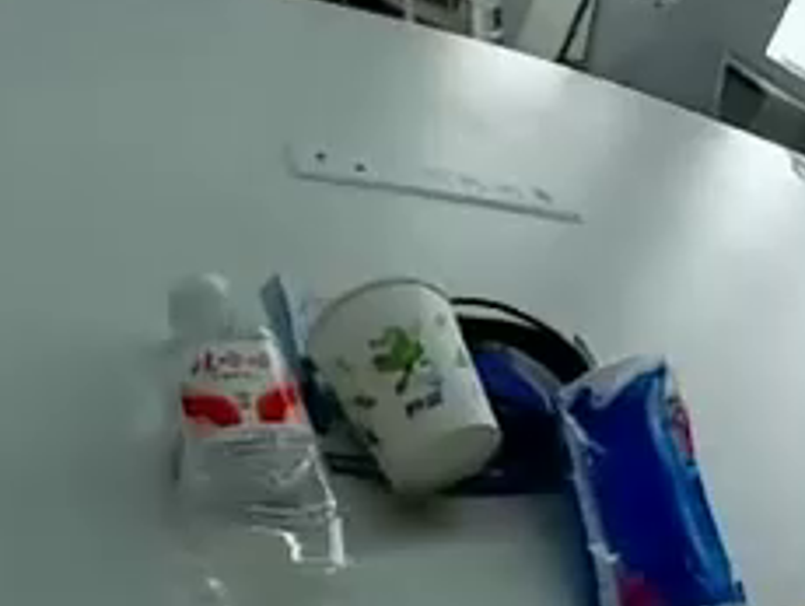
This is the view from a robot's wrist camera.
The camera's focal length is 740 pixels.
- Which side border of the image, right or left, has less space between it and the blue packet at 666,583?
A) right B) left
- A) right
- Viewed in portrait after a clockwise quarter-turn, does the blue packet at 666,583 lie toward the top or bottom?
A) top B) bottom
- B) bottom
